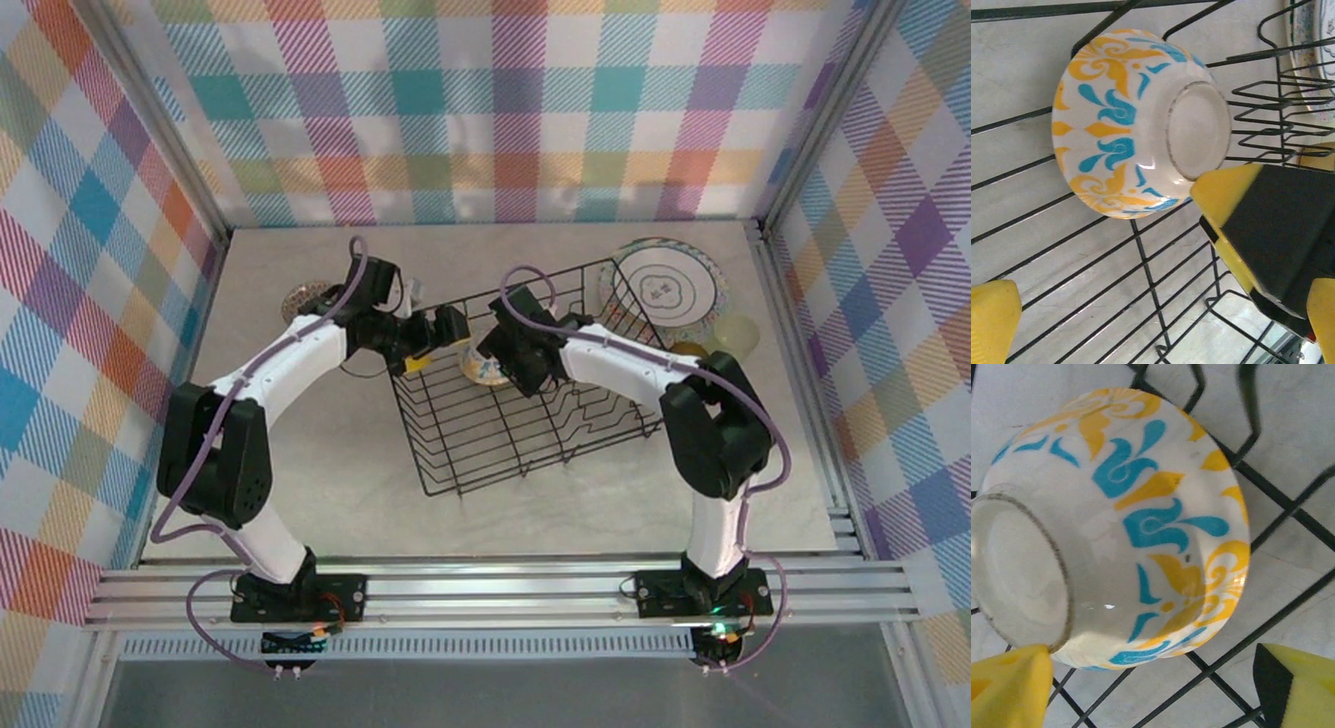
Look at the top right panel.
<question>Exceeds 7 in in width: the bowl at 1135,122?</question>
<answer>No</answer>
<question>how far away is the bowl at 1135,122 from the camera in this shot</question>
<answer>140 mm</answer>
